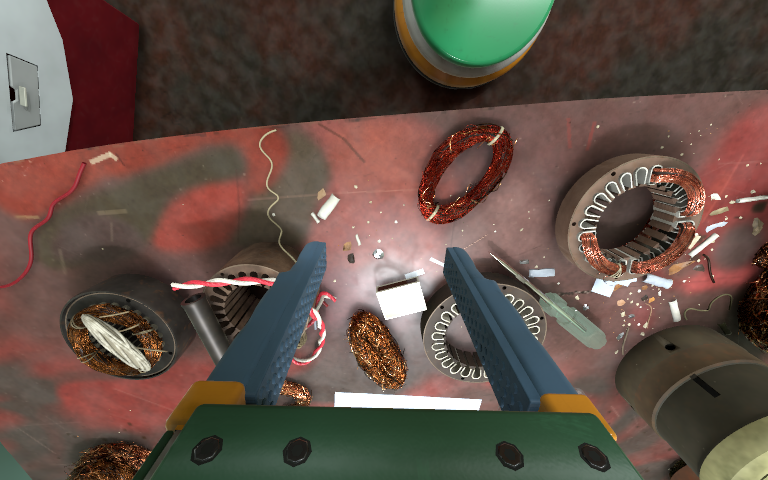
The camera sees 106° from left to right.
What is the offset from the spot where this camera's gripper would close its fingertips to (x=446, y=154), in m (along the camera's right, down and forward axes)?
(0.058, -0.091, 0.105)

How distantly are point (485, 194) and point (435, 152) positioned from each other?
66mm

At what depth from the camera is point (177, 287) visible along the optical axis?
269 mm

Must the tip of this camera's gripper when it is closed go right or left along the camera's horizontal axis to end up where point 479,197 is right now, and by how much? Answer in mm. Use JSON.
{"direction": "right", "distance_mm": 95}

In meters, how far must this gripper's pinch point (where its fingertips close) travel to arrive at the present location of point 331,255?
0.169

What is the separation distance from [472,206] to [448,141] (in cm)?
7.0

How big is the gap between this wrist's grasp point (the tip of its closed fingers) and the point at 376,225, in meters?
0.148

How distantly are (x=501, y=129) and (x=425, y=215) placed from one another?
106 mm

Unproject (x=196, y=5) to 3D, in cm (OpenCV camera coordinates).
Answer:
(-55.1, -68.9, 84.6)

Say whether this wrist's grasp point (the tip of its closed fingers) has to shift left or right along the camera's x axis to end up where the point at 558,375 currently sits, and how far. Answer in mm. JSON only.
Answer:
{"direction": "right", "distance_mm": 48}

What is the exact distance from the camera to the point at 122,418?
1.377ft

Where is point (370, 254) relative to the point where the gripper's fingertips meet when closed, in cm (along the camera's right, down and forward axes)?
(-1.6, 0.6, 15.8)

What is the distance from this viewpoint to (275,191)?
29.8cm

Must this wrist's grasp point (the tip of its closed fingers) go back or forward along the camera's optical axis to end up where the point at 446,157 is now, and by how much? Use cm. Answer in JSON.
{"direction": "forward", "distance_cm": 10.7}

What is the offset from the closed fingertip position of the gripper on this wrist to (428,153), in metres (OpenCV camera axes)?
(0.043, -0.096, 0.118)

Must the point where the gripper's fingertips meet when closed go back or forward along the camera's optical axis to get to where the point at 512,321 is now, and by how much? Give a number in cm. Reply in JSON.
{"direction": "back", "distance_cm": 6.5}

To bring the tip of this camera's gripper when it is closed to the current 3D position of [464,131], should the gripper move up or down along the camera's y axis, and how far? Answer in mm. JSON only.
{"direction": "up", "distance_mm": 112}

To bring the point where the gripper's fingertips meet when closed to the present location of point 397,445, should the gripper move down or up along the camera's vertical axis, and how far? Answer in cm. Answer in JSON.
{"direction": "down", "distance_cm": 2.6}

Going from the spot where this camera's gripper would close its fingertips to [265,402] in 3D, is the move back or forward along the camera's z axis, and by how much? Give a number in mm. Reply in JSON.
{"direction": "back", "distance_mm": 92}

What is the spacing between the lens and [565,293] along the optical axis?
34.8 centimetres
